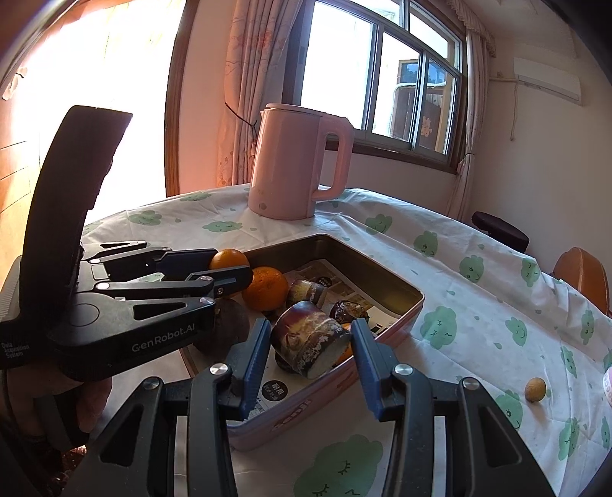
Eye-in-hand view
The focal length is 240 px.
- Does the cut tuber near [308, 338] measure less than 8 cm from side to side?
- Yes
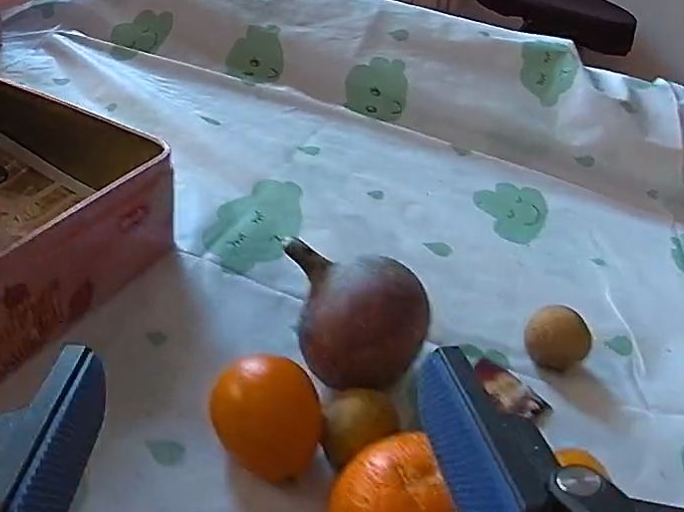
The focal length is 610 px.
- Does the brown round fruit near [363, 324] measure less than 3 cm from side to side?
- No
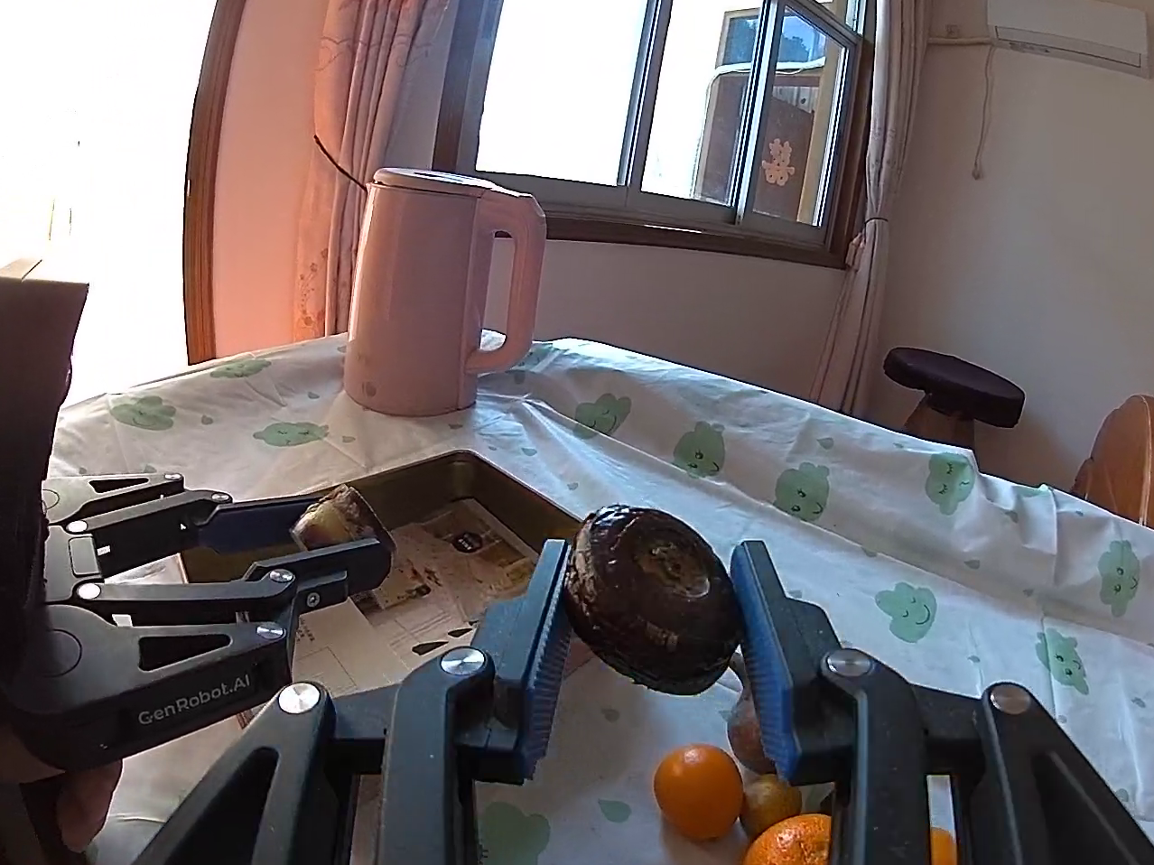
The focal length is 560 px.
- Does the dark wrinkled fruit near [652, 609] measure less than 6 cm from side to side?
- Yes
